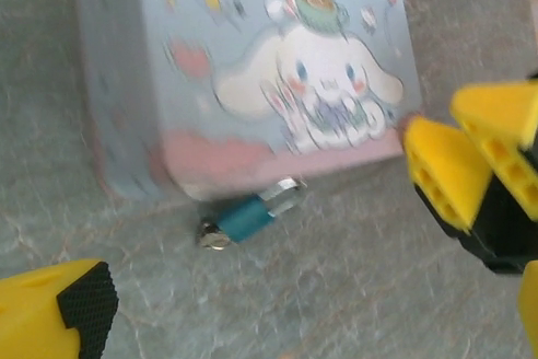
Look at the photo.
Question: What is the vertical displacement of the cartoon-printed tin box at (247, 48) from the gripper axis in the gripper frame, in centimetres?
Answer: Moving 2.2cm up aligns it.

Question: The gripper needs to line up with the cartoon-printed tin box; what side-to-side move does that take, in centimetres?
Answer: About 2.8cm left.

Question: How far must I push the gripper forward so the fingertips line up with the cartoon-printed tin box, in centimetres?
Answer: Estimated 10.2cm.

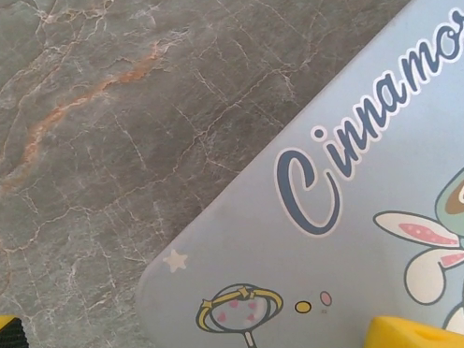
Question: What is the vertical displacement of the cartoon-printed tin box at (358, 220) from the gripper axis in the gripper frame, in centimetres?
Answer: Moving 2.3cm up aligns it.

Question: The gripper needs to line up with the cartoon-printed tin box; what side-to-side move does that take, in centimetres?
Answer: About 4.5cm right.

Question: How far must I push the gripper forward so the fingertips line up with the cartoon-printed tin box, in centimetres?
Answer: Estimated 1.9cm.

